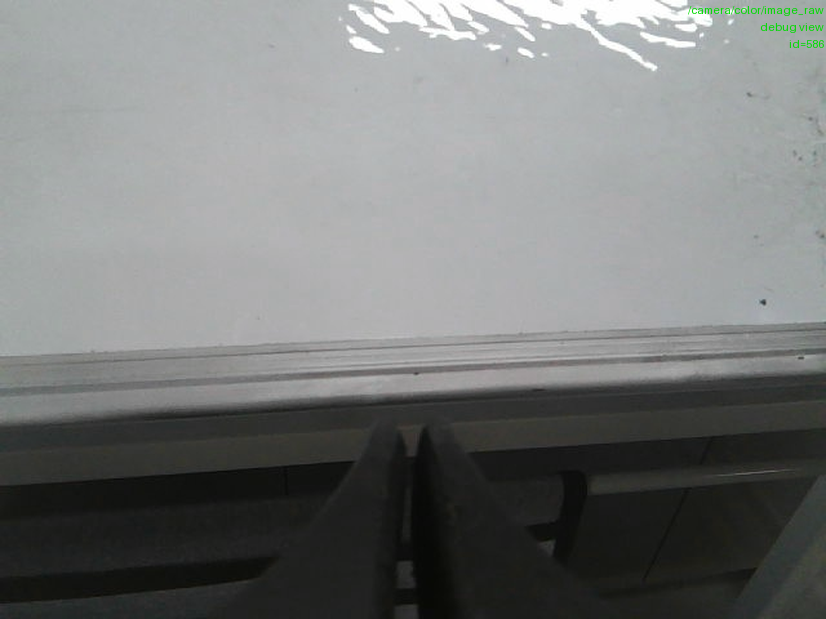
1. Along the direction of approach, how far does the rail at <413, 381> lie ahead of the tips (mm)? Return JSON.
{"answer_mm": 79}
